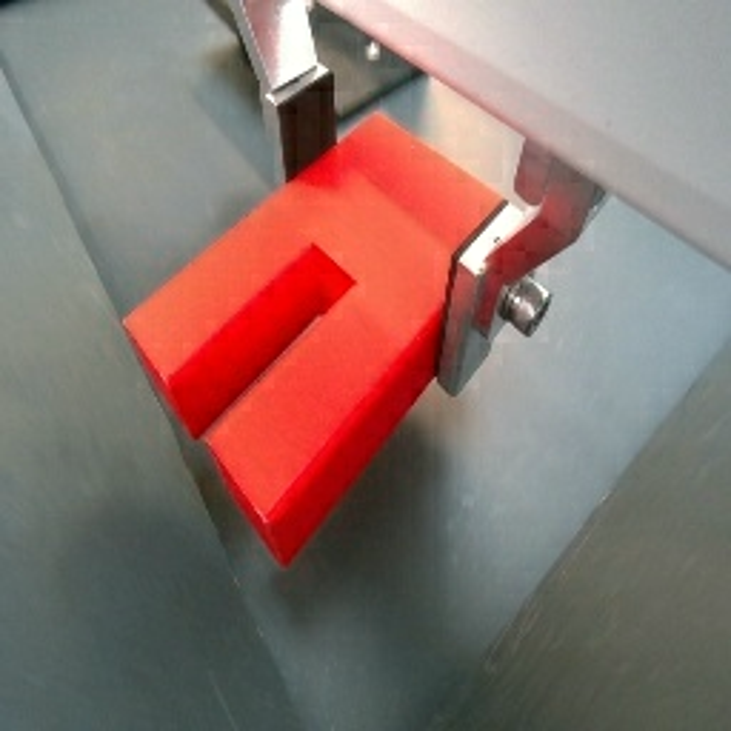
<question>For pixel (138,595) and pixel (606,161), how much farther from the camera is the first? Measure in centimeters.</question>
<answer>Depth difference is 5.0 cm.</answer>
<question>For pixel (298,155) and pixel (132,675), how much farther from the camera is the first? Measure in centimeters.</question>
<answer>Depth difference is 5.9 cm.</answer>
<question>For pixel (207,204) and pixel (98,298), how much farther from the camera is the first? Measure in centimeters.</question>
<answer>Depth difference is 5.3 cm.</answer>
